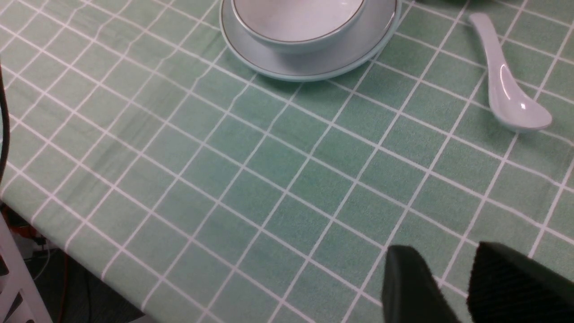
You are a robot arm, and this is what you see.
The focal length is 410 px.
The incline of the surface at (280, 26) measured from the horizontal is 10°.
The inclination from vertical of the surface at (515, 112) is 70°.
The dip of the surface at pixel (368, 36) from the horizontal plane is 8°.
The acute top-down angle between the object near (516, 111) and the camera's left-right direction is 79°.
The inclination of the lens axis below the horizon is 65°.
